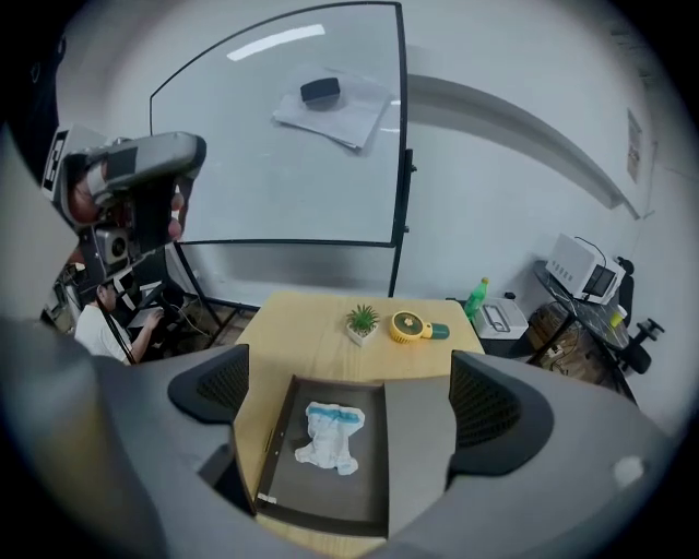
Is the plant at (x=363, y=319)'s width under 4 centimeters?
no
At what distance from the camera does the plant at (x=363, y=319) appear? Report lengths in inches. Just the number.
13.7
